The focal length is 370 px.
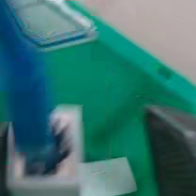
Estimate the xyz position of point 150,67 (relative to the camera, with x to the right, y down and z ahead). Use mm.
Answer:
(24, -14, 176)

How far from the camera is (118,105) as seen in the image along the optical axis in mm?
197

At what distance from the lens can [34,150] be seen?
0.084 metres

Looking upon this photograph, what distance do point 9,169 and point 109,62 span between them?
0.343 ft

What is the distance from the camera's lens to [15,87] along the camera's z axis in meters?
0.074

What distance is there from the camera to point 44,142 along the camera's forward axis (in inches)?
3.28

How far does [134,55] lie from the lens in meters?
0.176

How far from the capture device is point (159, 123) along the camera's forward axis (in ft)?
0.305

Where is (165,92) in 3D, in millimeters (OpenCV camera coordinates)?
(31, -2, 177)

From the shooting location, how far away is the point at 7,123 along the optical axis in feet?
0.308

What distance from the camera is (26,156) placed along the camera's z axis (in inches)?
3.34

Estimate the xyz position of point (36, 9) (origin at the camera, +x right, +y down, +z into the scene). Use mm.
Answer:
(-30, -42, 178)

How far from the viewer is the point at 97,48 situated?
0.178m
